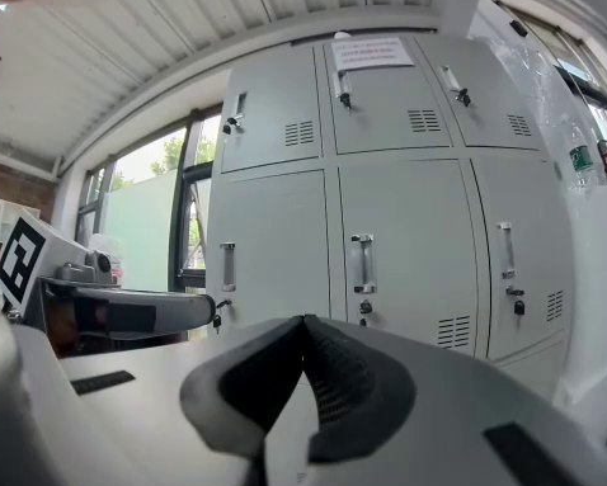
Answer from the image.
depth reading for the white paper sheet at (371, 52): 0.371 meters
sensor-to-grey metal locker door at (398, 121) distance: 0.348 meters
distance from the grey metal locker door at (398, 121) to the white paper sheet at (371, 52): 0.267 meters
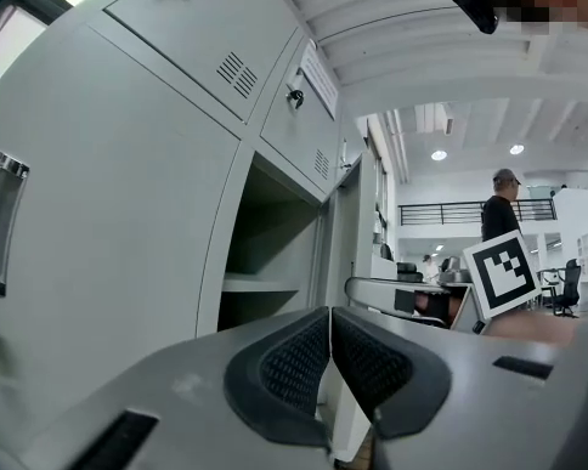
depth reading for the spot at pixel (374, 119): 3.737 meters
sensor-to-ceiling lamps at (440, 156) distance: 4.367 meters
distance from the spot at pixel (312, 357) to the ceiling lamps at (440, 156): 6.768 meters
